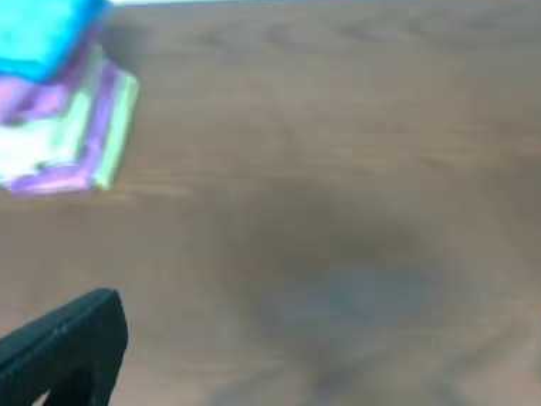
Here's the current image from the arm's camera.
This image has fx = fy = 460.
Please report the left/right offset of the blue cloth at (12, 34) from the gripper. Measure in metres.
Seen from the wrist camera, the blue cloth at (12, 34) is offset from the fingertips by 0.283 m left.
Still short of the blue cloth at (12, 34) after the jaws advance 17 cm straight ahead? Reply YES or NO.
YES
